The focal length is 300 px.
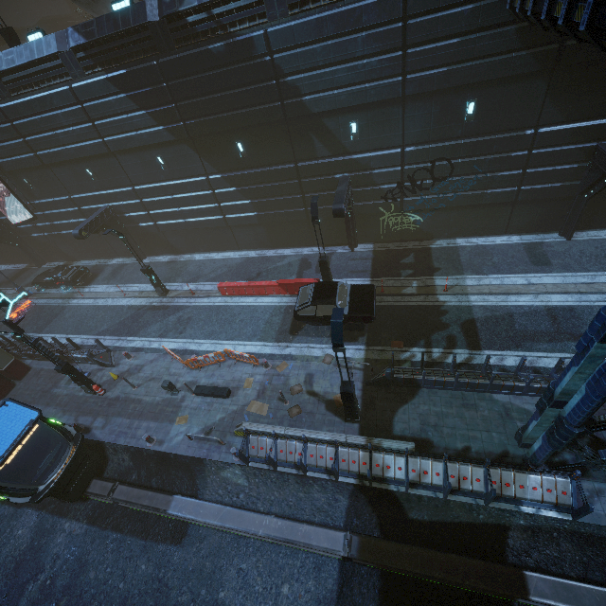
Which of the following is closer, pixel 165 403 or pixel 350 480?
pixel 350 480

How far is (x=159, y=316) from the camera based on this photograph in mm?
19984

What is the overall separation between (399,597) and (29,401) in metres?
20.2

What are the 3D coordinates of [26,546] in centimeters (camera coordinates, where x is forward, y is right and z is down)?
(1277, -1163, 1027)

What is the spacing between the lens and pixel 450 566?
30.0ft

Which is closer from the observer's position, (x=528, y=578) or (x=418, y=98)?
(x=528, y=578)

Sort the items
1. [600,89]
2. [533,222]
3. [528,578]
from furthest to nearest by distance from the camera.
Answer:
[533,222]
[600,89]
[528,578]

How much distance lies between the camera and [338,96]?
14.9 metres

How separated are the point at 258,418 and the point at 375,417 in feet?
16.6

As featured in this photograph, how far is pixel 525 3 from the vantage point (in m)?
10.0

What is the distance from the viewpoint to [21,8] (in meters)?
30.2

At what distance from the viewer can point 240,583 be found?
34.3ft

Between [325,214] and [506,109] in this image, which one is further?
[325,214]

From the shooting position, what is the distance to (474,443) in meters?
11.0

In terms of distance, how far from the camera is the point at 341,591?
9797 mm

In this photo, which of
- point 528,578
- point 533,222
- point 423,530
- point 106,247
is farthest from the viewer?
point 106,247

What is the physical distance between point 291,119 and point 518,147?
11521 millimetres

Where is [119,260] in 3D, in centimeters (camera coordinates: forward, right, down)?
(2670, -1615, -371)

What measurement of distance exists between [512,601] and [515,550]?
50.3 inches

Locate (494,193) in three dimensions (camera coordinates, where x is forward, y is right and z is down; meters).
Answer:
(16.69, 10.56, -6.02)

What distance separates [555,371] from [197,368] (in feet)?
52.5

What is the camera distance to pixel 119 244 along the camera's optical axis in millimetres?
25953

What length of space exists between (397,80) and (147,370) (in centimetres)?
1935
